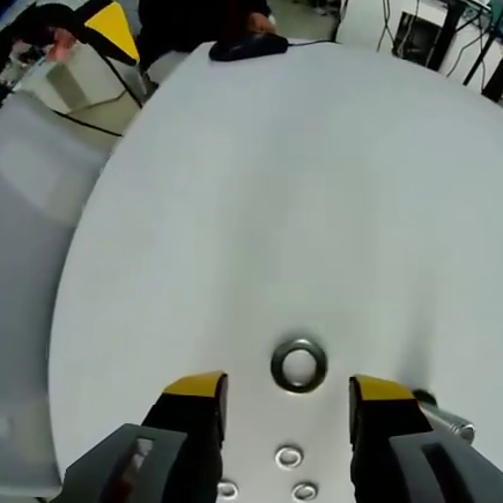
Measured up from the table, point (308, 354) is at 0.0 cm.
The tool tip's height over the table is 1.7 cm.
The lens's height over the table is 15.4 cm.
